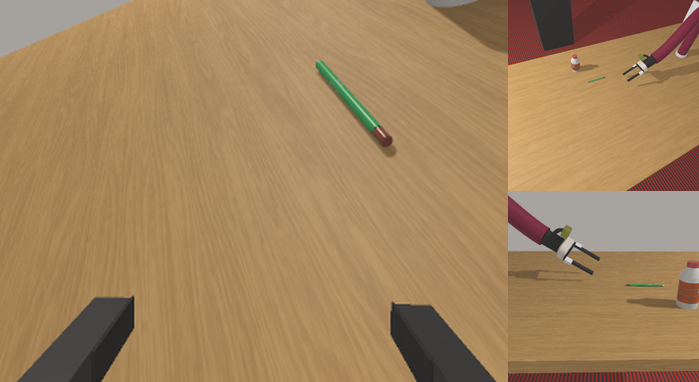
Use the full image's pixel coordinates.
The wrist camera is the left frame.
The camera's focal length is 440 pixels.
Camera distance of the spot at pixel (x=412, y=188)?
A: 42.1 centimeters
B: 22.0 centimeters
B
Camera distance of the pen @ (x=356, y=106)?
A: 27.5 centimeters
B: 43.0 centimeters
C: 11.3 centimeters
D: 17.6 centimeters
A
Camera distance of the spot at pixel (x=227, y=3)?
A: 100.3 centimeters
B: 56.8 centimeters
B
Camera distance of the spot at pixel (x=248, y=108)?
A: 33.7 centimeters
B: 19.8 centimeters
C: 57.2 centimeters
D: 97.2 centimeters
A
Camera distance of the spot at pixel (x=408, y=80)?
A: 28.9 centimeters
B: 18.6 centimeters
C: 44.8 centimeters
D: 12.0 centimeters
A
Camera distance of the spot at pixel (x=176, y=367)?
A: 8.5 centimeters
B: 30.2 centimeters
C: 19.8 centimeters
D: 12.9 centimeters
C
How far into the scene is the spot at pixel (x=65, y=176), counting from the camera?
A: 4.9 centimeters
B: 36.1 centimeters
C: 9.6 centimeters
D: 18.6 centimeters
B
